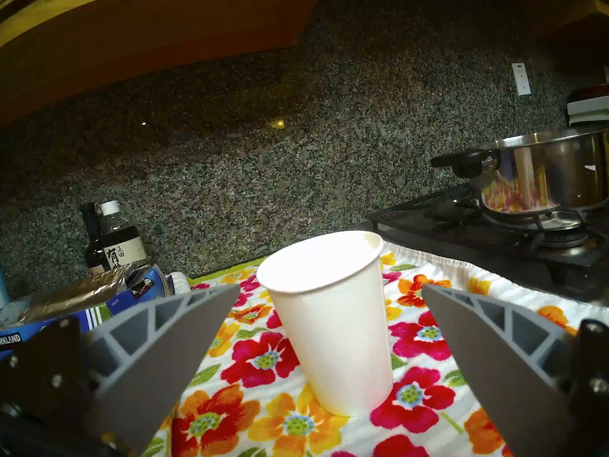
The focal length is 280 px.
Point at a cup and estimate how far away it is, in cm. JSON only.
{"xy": [323, 283], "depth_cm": 14.2}
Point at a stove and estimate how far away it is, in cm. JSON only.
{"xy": [594, 256], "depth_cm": 22.4}
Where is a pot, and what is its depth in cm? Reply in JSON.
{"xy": [566, 170], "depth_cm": 26.4}
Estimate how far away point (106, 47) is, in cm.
39.9
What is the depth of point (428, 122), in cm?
75.7
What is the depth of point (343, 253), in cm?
21.1
